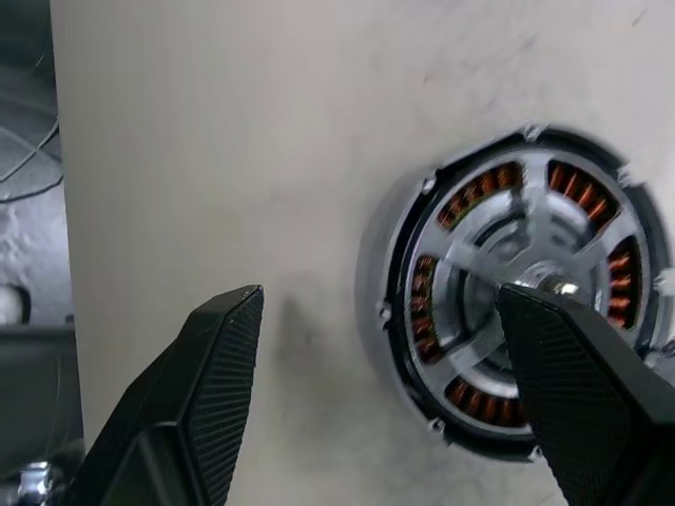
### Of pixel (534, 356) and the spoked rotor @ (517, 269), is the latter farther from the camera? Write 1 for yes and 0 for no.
1

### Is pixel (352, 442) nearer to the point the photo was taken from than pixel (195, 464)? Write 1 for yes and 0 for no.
0

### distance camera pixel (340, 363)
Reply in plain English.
13.0 centimeters.

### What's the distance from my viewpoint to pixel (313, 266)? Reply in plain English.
Pixel (313, 266) sits about 12.9 centimeters away.

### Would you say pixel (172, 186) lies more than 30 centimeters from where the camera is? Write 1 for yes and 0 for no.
0

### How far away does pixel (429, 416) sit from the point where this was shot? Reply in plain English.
The camera is 11.3 centimeters from pixel (429, 416).

